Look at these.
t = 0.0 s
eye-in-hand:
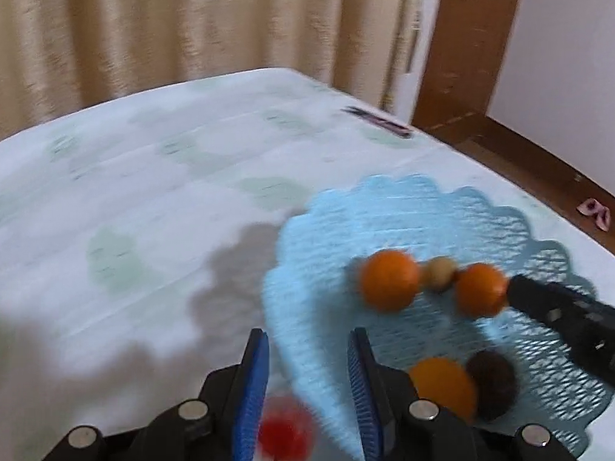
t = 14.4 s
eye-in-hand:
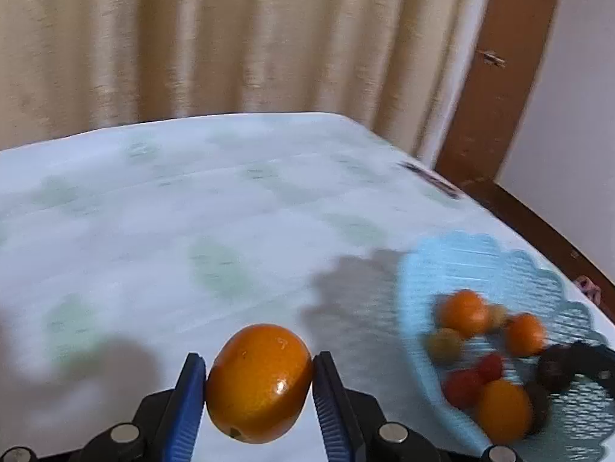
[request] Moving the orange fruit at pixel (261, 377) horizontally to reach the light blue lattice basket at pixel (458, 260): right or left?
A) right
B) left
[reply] A
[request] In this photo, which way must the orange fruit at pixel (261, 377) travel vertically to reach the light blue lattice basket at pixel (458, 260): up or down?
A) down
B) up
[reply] B
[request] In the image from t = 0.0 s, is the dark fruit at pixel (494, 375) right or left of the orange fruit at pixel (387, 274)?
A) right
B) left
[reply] A
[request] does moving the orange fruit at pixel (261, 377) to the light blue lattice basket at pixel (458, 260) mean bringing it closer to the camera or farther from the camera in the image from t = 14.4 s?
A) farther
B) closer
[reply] A
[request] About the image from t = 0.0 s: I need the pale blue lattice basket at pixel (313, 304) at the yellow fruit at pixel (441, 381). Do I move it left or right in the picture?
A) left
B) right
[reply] B
